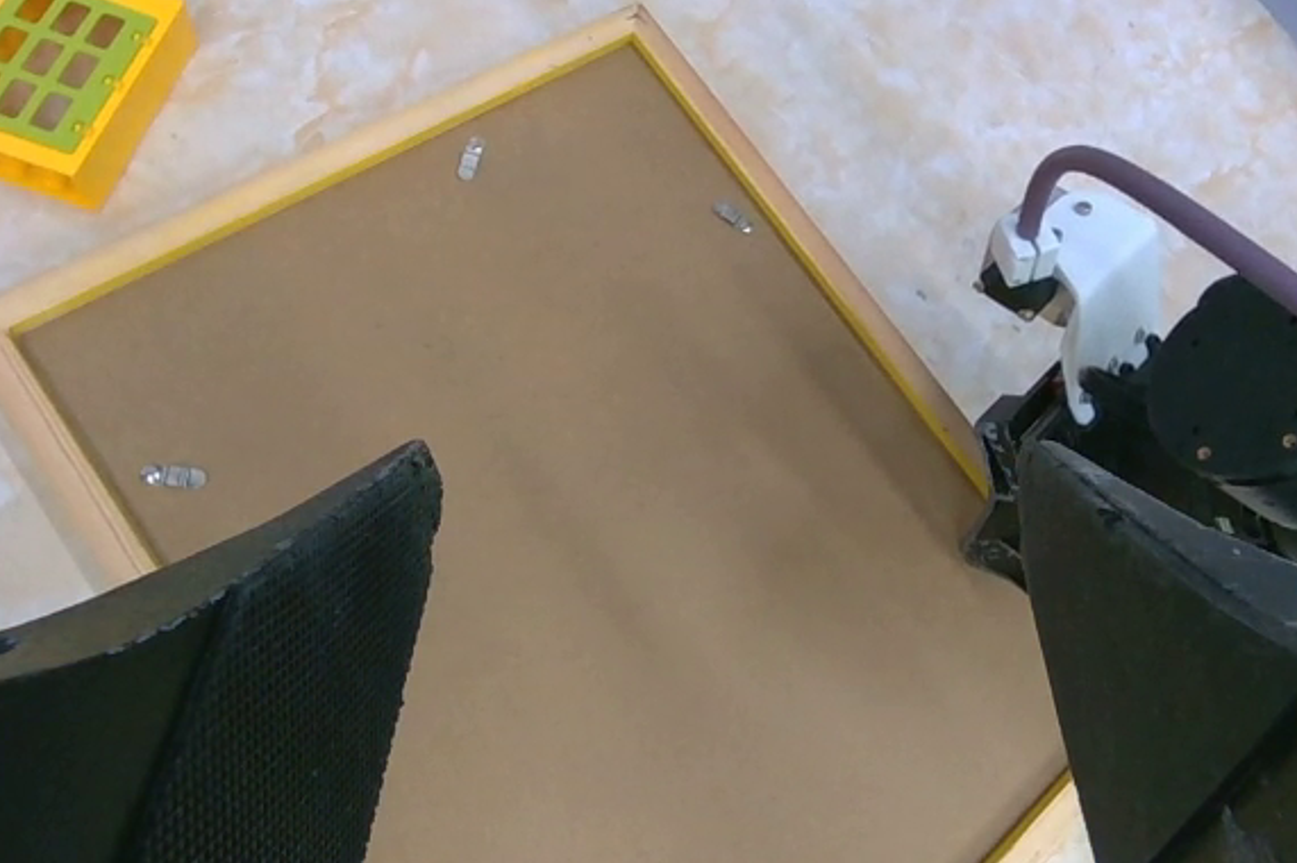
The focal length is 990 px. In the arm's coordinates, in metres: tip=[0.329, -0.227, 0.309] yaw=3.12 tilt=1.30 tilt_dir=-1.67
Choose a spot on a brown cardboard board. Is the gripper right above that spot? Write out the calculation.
Brown cardboard board: pixel (730, 691)
Going straight down, the gripper lands at: (559, 661)
Offset right in the image ≈ 0.072 m
Offset up in the image ≈ -0.009 m
Image right, in the arm's axes = (cos(yaw), sin(yaw)) = (cos(3.12), sin(3.12)) = (-1.000, 0.022)
Image up, in the arm's axes = (-sin(yaw), cos(yaw)) = (-0.022, -1.000)
Move = offset right × image right + offset up × image up = 0.072 × (-1.000, 0.022) + (-0.009) × (-0.022, -1.000) = (-0.072, 0.011) m
Target = tip + move = (0.329, -0.227) + (-0.072, 0.011) = (0.257, -0.216) m
Length of the move = √((-0.072)² + 0.011²) = 0.073 m
Lined up (within 0.02 m)? 0.073 ≥ 0.02, so no
